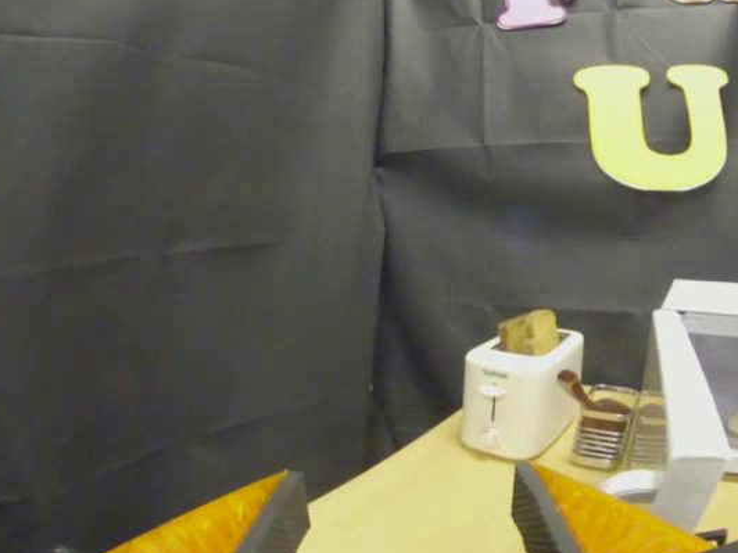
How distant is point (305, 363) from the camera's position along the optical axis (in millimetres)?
906

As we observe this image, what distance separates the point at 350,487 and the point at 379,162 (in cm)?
86.9

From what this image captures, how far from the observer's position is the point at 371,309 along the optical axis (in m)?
1.059

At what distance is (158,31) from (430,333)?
0.975 m

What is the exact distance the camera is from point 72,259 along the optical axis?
1.838ft

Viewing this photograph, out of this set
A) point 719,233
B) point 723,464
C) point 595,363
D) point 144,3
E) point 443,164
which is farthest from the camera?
point 443,164

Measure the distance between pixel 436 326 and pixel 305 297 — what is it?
0.350 metres

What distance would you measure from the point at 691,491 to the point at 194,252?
2.472 feet

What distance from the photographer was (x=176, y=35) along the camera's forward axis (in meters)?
0.646

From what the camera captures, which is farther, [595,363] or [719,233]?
[595,363]

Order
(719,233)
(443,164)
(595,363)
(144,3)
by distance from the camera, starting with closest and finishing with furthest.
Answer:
(144,3) → (719,233) → (595,363) → (443,164)

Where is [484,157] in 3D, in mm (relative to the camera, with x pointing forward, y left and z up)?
(986, -271, 324)

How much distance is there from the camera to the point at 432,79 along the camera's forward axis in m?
1.050

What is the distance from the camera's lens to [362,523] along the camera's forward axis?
457 millimetres

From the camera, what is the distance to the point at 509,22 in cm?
94.7

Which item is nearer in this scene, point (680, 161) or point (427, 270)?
point (680, 161)

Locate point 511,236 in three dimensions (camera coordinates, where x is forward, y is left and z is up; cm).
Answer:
(98.0, -32.8, 10.7)

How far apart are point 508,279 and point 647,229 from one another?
349 millimetres

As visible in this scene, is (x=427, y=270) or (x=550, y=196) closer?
(x=550, y=196)

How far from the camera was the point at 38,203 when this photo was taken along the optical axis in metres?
0.511

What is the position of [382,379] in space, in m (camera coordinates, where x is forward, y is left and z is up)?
(1.136, -0.032, -0.308)

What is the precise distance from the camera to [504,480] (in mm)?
535

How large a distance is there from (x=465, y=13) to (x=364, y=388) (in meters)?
1.172
